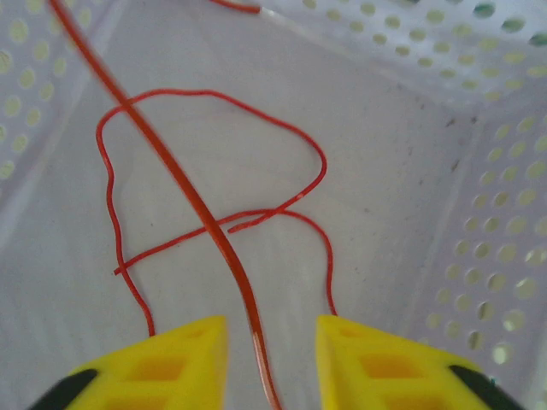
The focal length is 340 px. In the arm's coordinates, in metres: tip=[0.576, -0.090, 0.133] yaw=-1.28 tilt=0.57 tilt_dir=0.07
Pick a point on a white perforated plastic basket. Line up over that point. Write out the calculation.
White perforated plastic basket: pixel (428, 121)
Spot straight below the gripper: (245, 284)
Error right in the picture ≈ 0.114 m
Error up in the picture ≈ 0.099 m
Picture right, in the arm's axes = (cos(yaw), sin(yaw)) = (cos(-1.28), sin(-1.28)) = (0.287, -0.958)
Picture up, in the arm's axes = (-sin(yaw), cos(yaw)) = (0.958, 0.287)
Move = error right × picture right + error up × picture up = 0.114 × (0.287, -0.958) + 0.099 × (0.958, 0.287) = (0.128, -0.081) m
Target = tip + move = (0.576, -0.090) + (0.128, -0.081) = (0.704, -0.171) m
Distance to move = √(0.128² + (-0.081)²) = 0.151 m
Lined up to begin with (within 0.02 m)? 0.151 ≥ 0.02, so no
